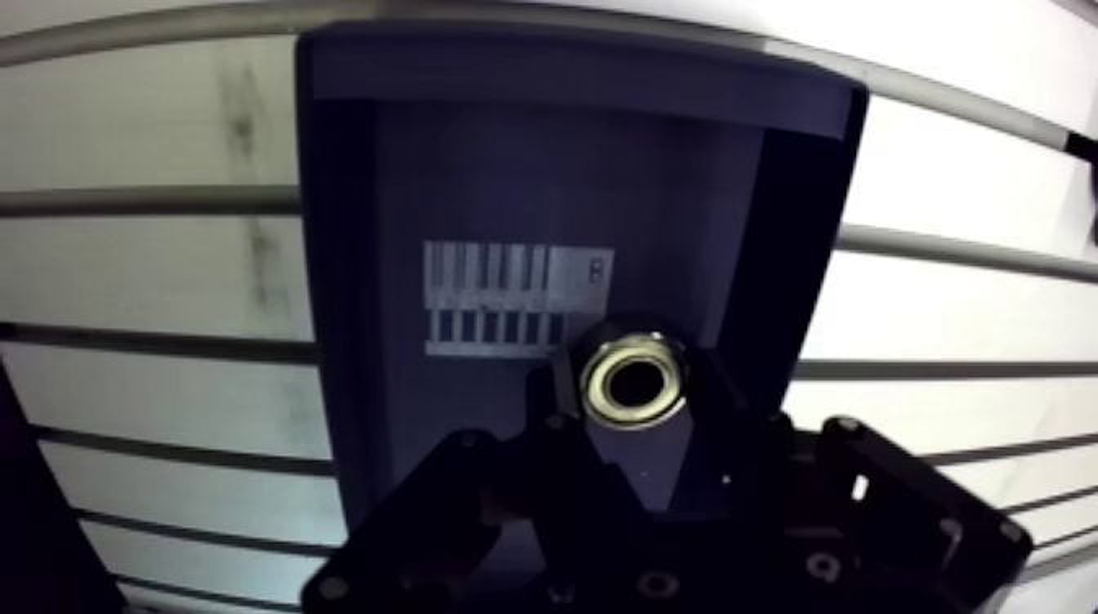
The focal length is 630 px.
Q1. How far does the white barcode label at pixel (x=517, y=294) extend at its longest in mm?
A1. 50 millimetres

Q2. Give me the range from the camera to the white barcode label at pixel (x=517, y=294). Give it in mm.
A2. 171 millimetres

